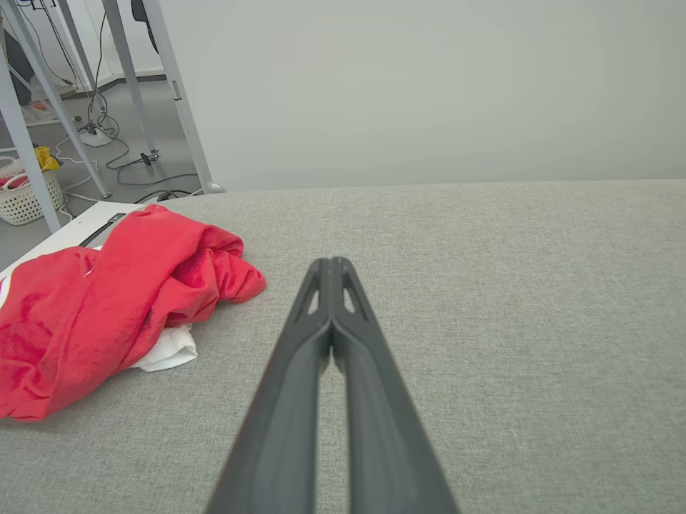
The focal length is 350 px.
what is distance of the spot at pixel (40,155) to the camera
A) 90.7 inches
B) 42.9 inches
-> B
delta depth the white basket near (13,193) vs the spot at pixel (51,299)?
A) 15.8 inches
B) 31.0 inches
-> B
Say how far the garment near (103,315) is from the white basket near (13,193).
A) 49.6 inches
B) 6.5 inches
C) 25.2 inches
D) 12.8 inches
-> A
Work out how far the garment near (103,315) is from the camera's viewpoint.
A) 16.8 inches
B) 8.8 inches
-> B
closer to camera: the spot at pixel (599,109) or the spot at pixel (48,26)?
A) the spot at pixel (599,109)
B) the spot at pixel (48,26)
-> A
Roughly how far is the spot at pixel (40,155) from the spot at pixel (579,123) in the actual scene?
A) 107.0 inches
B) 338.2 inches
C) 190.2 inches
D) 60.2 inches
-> D
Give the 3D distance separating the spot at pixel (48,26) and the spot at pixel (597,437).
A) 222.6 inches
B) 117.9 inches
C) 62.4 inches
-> B
